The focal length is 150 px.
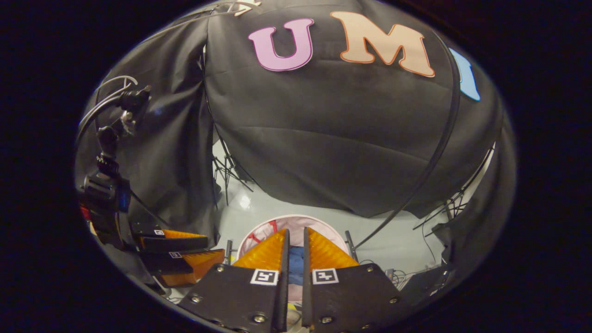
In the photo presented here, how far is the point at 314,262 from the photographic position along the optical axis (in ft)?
0.265

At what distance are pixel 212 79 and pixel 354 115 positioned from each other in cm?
73.1

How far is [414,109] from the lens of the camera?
337 millimetres

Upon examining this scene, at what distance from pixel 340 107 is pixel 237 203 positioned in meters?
1.033

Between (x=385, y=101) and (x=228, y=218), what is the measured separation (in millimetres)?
1230

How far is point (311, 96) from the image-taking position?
464 mm

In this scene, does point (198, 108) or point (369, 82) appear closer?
point (369, 82)

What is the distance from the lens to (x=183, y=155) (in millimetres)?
592

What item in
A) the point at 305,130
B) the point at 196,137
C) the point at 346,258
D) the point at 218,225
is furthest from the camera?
the point at 218,225

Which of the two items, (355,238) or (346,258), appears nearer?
(346,258)

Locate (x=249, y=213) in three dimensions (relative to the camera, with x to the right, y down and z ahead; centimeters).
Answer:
(-35.1, 36.8, 100.5)

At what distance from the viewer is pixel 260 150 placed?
0.711 metres

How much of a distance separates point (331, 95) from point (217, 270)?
547 millimetres

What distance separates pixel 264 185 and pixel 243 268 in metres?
0.920

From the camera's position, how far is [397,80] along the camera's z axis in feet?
1.001

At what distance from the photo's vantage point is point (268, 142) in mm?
657

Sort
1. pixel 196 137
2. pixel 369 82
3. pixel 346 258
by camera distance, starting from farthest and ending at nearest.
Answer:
1. pixel 196 137
2. pixel 369 82
3. pixel 346 258

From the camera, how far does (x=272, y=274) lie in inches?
2.43

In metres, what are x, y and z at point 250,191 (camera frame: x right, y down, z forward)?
(-0.375, 0.195, 1.144)

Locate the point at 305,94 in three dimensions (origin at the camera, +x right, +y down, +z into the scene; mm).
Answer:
(31, -310, 468)

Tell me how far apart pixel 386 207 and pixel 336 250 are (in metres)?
0.761

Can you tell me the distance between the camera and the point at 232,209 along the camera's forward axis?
3.407 feet

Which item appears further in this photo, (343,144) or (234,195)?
(234,195)
